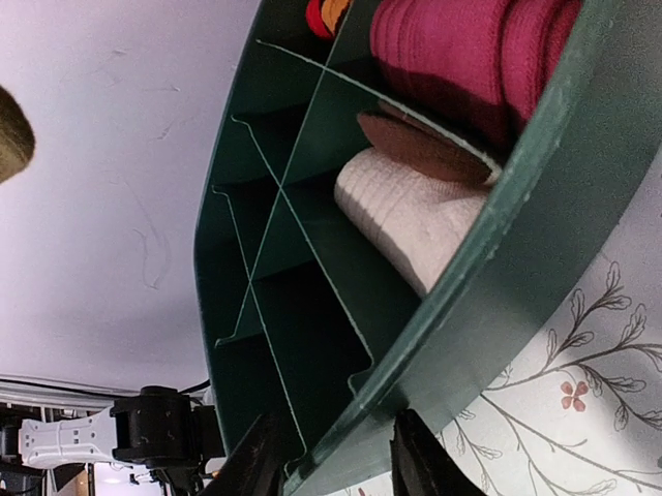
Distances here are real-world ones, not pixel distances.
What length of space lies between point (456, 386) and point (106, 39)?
0.429 meters

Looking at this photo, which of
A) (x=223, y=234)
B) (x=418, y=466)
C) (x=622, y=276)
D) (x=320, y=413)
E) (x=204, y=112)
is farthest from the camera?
(x=204, y=112)

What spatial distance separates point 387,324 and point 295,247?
0.094 metres

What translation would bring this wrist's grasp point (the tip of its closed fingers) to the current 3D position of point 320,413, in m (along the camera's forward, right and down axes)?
(0.039, -0.007, 0.016)

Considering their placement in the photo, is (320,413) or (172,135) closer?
(320,413)

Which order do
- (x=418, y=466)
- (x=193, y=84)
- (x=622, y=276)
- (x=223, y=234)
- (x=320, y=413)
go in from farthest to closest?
(x=193, y=84), (x=223, y=234), (x=320, y=413), (x=622, y=276), (x=418, y=466)

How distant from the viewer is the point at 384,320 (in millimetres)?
105

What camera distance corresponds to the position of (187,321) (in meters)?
0.541

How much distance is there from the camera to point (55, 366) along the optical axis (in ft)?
1.560

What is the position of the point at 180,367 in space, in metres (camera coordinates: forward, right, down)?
(0.593, -0.285, 0.227)

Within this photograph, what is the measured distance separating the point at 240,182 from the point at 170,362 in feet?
1.524

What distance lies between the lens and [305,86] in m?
0.239

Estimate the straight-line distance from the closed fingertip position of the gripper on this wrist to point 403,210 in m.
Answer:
0.074

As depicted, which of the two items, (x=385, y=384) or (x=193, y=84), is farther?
(x=193, y=84)

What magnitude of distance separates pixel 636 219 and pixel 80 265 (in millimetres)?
560

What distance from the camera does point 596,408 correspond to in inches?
3.52

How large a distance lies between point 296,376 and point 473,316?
0.096 m

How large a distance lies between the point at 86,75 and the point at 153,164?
0.139 metres

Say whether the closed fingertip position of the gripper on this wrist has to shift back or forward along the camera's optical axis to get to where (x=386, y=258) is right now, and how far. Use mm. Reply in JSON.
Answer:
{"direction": "forward", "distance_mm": 36}

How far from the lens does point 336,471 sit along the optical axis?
114 millimetres

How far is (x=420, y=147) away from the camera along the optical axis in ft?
0.371

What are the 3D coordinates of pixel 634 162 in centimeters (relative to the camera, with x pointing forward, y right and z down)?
(7.0, 8.3, -2.3)

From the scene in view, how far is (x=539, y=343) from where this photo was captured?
0.115m

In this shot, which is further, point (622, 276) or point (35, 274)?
point (35, 274)

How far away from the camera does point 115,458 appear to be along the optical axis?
0.267 m

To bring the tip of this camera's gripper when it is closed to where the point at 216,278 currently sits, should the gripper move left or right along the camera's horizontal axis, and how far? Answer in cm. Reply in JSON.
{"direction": "left", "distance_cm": 9.1}

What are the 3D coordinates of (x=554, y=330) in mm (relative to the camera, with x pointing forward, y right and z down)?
(110, 82, 31)
